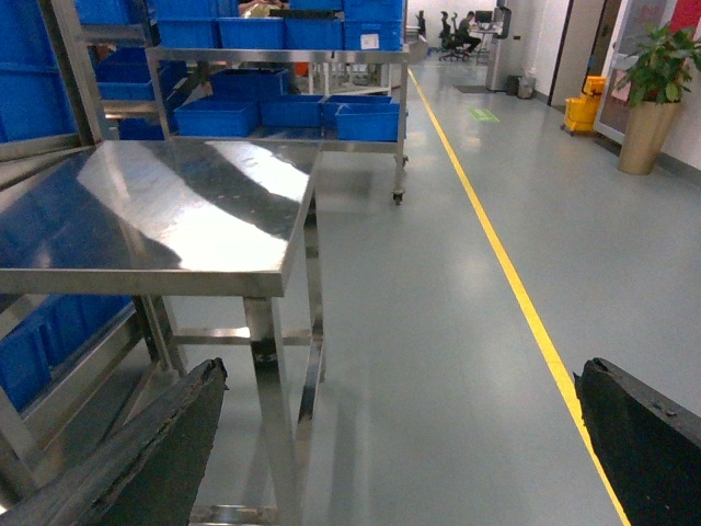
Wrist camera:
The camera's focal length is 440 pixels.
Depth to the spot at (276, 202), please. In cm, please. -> 75.5
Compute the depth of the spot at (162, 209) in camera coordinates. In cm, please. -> 72.7
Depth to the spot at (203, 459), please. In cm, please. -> 9.1
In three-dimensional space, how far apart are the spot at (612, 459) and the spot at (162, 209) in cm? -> 75.3
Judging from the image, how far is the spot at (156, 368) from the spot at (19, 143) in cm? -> 78.6
